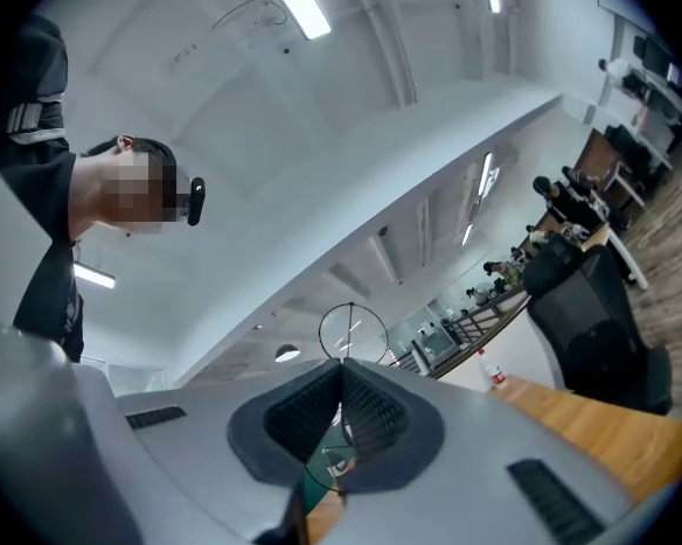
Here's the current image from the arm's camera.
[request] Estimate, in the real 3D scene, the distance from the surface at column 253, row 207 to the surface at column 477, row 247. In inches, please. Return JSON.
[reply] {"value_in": 232.7}
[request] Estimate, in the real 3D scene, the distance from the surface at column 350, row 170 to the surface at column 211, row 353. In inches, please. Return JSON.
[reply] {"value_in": 99.9}
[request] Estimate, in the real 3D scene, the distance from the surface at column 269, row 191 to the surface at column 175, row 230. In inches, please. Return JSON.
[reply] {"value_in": 55.8}
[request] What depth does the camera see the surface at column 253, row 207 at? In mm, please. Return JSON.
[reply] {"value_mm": 2122}
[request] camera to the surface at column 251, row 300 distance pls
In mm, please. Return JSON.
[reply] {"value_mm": 1604}
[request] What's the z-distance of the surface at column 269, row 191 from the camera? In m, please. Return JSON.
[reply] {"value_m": 2.084}
